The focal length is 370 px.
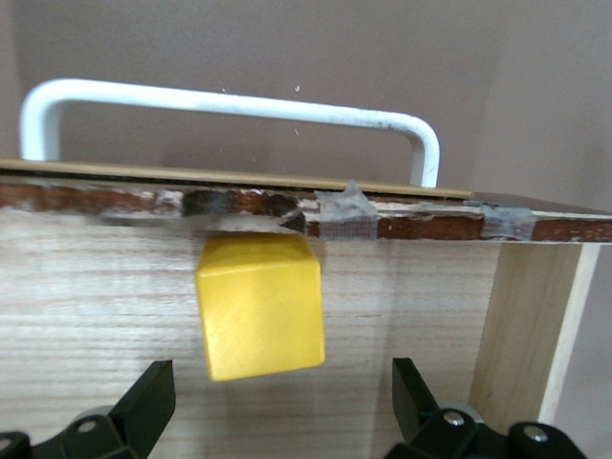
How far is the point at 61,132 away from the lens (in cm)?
25.7

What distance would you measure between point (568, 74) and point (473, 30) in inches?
3.86

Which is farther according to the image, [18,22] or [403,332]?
[18,22]

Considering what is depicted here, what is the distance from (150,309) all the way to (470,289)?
0.175 meters

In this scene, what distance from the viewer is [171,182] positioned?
0.444 feet

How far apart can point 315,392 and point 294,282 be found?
0.339ft

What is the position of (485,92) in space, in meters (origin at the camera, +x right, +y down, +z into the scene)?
(0.147, -0.115, 0.304)

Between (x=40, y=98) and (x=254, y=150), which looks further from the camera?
(x=254, y=150)

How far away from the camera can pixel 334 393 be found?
21.7 cm

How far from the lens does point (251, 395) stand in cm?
20.7

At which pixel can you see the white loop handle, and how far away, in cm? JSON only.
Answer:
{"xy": [229, 106], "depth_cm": 14.2}

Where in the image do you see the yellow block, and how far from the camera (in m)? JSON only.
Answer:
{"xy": [261, 306], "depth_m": 0.143}

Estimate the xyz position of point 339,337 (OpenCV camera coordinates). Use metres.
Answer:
(0.018, 0.059, 0.206)

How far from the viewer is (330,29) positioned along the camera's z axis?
269 millimetres

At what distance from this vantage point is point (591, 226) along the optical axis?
139 millimetres

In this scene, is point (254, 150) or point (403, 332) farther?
point (254, 150)

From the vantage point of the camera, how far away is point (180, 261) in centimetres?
17.8

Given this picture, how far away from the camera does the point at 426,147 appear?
16.2cm

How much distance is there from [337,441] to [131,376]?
12.8cm
